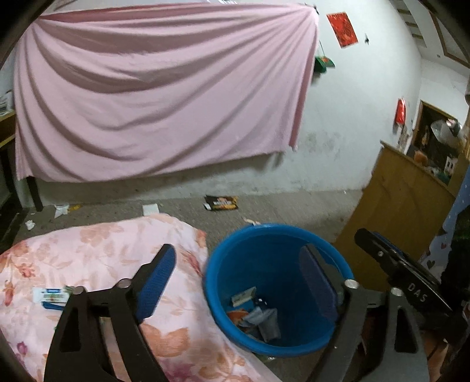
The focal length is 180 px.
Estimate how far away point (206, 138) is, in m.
0.902
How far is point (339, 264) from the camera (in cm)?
29.5
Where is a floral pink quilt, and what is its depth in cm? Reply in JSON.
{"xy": [103, 250], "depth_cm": 19.0}
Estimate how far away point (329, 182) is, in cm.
161.6
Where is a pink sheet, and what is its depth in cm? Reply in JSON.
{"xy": [153, 97], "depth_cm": 70.6}
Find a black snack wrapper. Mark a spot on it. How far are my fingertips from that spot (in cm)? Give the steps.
Where the fingertips would meet: pixel (235, 245), depth ≈ 13.1 cm
Black snack wrapper: pixel (222, 203), depth ≈ 118.8 cm
Forward = object depth - fingertip depth = 118.8 - 13.1 = 105.7 cm
Right of the fingertips ≈ -8.9 cm
Down from the fingertips ≈ -0.2 cm
Distance = √(forward² + right² + down²) = √(105.7² + (-8.9)² + (-0.2)²) = 106.1 cm
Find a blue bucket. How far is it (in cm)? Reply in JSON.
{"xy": [214, 282], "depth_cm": 26.0}
